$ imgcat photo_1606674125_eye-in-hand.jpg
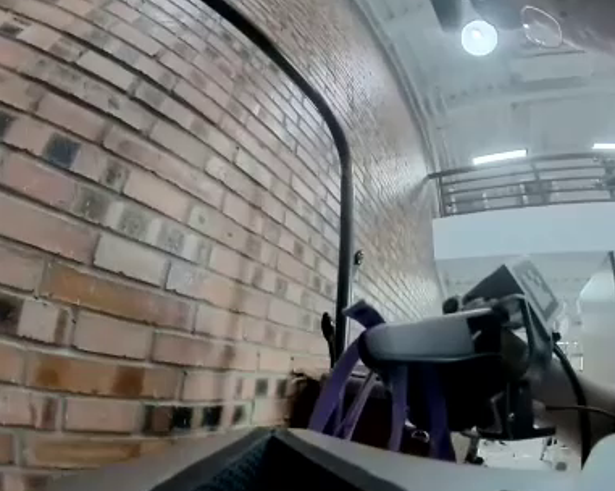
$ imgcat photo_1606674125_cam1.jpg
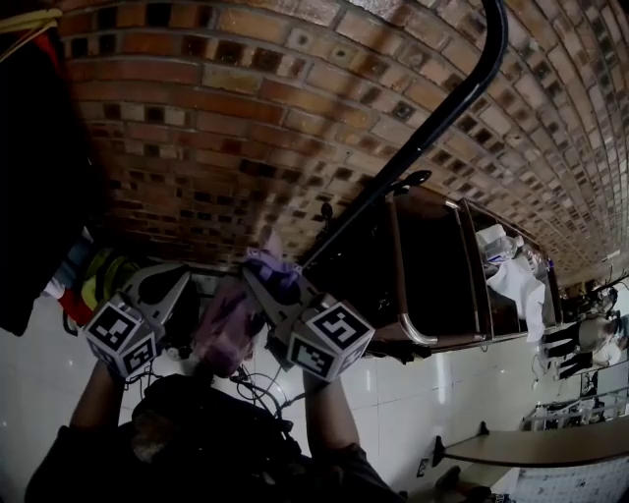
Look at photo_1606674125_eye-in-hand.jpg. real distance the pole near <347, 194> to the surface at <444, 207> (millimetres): 4167
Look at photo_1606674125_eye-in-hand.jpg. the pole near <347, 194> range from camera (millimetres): 452
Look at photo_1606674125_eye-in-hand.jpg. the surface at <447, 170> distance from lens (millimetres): 4093
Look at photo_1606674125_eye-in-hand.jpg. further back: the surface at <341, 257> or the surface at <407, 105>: surface at <407, 105>
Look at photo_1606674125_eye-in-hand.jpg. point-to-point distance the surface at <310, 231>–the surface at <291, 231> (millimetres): 96
